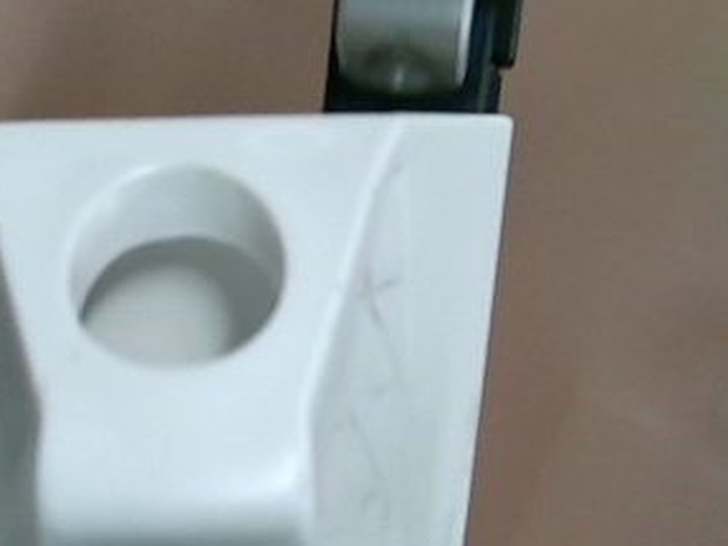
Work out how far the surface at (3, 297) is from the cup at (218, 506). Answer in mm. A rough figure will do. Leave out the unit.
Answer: 36
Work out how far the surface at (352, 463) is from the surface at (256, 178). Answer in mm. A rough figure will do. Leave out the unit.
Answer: 38
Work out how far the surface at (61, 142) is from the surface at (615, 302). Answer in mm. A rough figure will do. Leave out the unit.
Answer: 566
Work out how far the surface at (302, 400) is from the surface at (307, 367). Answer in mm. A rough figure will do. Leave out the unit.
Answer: 4
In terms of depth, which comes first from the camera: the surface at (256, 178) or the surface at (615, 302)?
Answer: surface at (256, 178)
